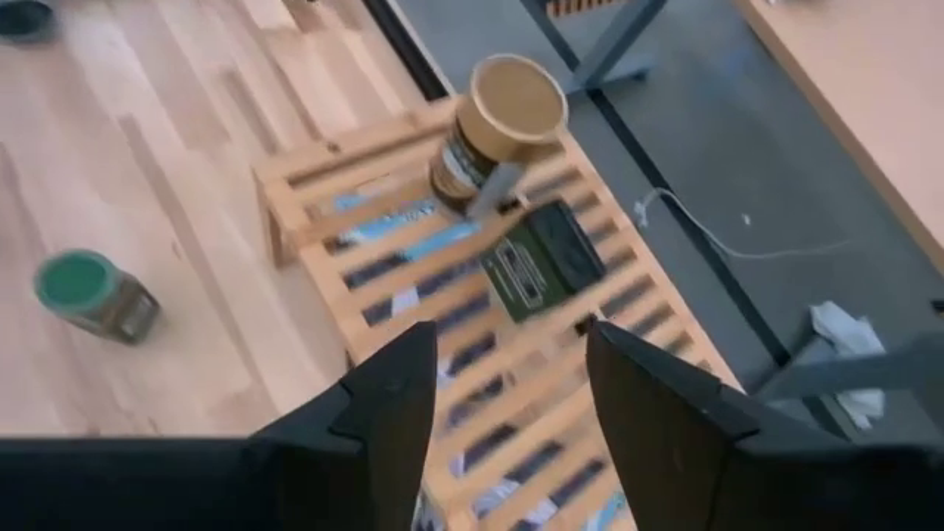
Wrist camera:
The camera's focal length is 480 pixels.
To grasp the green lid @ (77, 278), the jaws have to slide left.
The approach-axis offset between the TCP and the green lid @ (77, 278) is 20 cm.
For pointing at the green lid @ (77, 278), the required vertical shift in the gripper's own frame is down.
